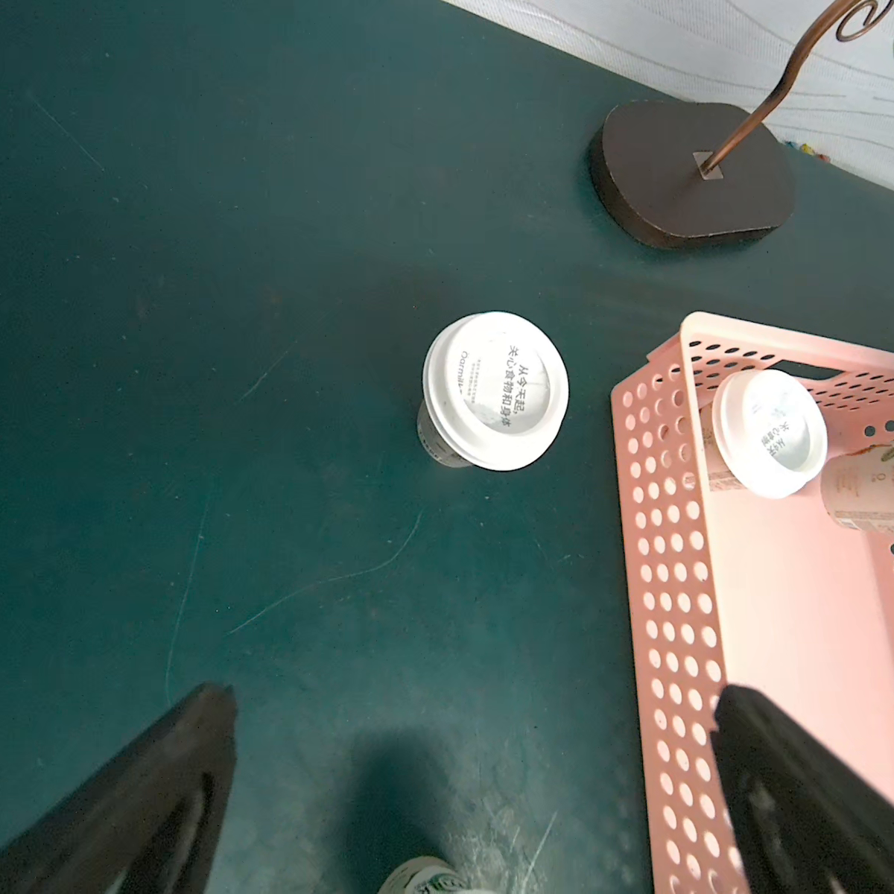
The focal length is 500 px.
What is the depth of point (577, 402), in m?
0.338
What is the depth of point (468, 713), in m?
0.265
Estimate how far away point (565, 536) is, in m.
0.310
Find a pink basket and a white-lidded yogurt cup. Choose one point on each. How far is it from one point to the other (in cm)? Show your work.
Pink basket: at (875, 628), depth ≈ 37.6 cm
White-lidded yogurt cup: at (492, 377), depth ≈ 24.4 cm
Offset across the image ≈ 33.5 cm
Depth offset = 37.6 − 24.4 = 13.2 cm
Total distance = √(offset across the image² + depth offset²) = √(33.5² + 13.2²) = 36.0 cm
